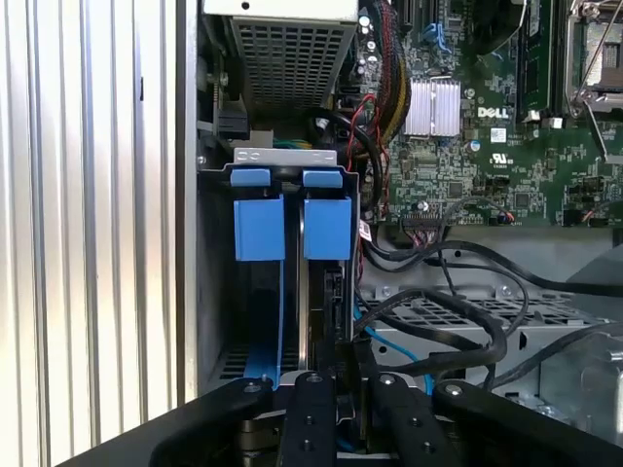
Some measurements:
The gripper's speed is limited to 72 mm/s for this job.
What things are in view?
An open computer case with a green circuit board, a metal power supply box, blue plastic parts, cables and a black gripper, next to a ribbed metallic surface.

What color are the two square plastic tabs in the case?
Blue

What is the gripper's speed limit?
The gripper's speed limit is 72 mm/s.

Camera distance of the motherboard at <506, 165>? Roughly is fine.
About 32 cm

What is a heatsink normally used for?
Cooling electronic chips

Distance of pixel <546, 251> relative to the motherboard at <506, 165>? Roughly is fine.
About 9 cm

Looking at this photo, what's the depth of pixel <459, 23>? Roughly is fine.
About 31 cm

